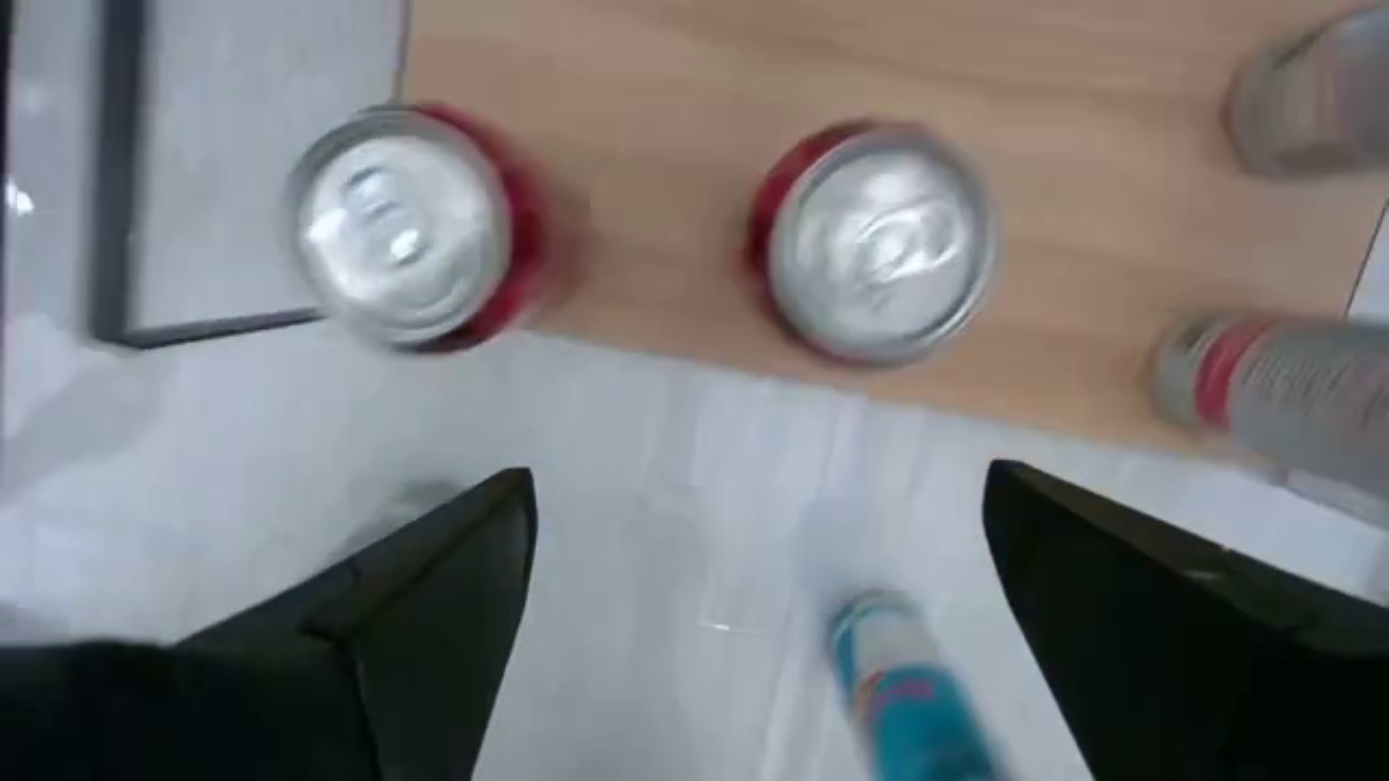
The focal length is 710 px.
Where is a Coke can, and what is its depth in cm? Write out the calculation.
Location: (417, 202)
Opposite edges: (292, 233), (546, 223)
Span in pixels = √((546 - 292)² + (233 - 223)²) = 254 px
True span ≈ 6.1 cm
Distance = focal length × true span / span in pixels = 710 × 6.1 / 254 = 17.1 cm
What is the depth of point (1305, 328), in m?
0.239
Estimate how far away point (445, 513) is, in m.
0.085
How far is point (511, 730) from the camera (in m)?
0.384
